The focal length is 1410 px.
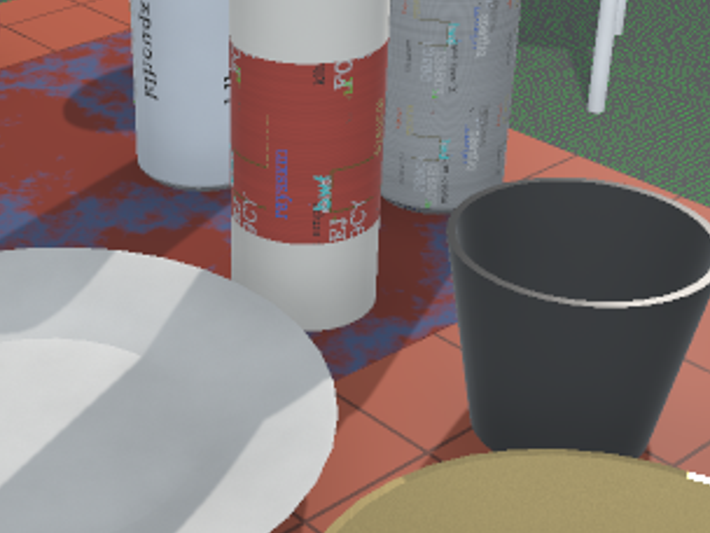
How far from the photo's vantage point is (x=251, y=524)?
0.443 metres

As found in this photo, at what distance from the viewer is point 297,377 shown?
0.516 meters

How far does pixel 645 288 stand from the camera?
0.525 m

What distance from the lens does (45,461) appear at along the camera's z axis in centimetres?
48.6

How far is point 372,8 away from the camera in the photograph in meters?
0.516

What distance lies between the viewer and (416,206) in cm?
65.5

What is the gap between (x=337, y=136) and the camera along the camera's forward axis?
53.2 cm

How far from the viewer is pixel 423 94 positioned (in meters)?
0.628

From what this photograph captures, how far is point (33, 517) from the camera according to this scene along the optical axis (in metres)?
0.460
